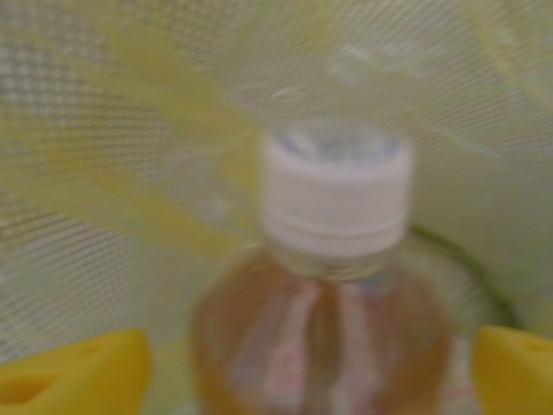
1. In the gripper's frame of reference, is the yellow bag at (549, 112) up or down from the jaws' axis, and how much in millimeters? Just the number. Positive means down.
-43
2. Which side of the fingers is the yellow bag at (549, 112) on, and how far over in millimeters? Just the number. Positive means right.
+81
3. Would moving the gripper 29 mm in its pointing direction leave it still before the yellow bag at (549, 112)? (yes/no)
Yes
